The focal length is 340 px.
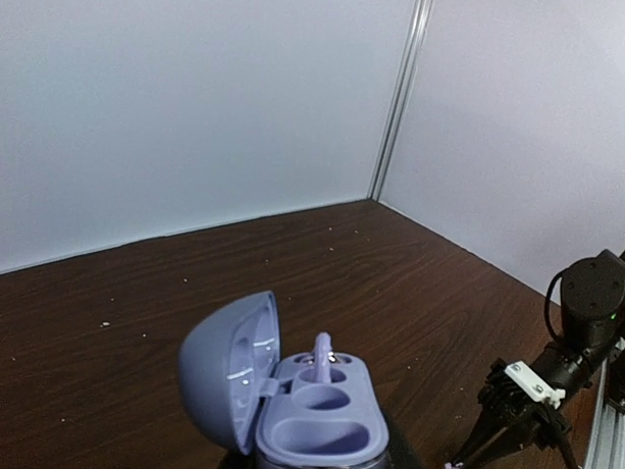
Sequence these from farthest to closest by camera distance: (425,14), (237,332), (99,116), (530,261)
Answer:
(425,14) > (530,261) > (99,116) > (237,332)

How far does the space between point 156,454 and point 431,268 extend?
1.877 ft

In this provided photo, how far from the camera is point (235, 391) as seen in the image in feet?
0.20

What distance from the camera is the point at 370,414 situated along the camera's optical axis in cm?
6.5

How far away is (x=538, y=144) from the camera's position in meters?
0.65

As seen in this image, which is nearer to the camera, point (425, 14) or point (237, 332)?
point (237, 332)

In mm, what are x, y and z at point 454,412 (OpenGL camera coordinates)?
(166, -208, -341)

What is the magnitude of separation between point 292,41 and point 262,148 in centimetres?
22.6

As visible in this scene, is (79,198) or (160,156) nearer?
(79,198)

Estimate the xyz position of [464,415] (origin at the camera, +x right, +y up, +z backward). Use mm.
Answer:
(178, -211, -336)

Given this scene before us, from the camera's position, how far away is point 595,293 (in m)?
0.20

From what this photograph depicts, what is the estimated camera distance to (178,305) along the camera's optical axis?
1.393 feet

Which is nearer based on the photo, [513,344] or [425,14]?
[513,344]

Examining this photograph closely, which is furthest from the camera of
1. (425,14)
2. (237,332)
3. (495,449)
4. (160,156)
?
(425,14)

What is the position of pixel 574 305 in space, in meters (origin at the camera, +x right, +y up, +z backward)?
(0.203, -0.053, -0.208)

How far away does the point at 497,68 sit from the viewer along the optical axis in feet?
2.23

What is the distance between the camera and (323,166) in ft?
2.69

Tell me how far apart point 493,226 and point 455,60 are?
436 millimetres

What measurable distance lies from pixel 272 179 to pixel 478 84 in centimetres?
55.6

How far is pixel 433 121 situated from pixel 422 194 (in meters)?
0.20

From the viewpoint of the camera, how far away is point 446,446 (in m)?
0.30

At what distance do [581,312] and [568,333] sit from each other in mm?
40

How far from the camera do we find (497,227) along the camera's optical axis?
76.1 centimetres
